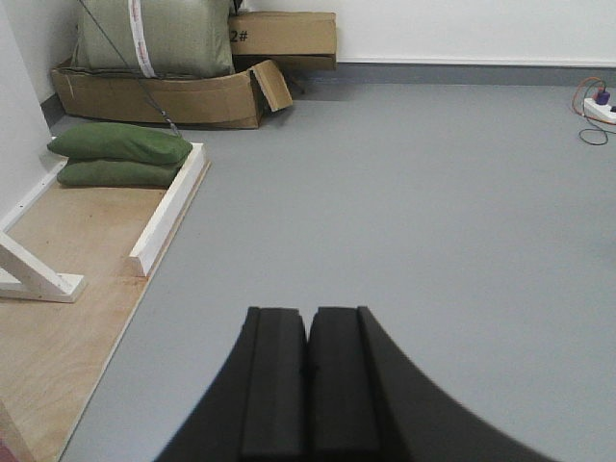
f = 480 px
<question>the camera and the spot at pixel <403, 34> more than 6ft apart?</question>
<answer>Yes</answer>
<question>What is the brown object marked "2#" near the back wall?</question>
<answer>It is a cardboard box.</answer>
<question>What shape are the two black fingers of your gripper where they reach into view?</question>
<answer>Long and tapered, with flat tips</answer>
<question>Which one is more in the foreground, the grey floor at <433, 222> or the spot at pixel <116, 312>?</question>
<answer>The spot at pixel <116, 312></answer>
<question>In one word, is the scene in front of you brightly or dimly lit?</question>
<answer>Brightly</answer>
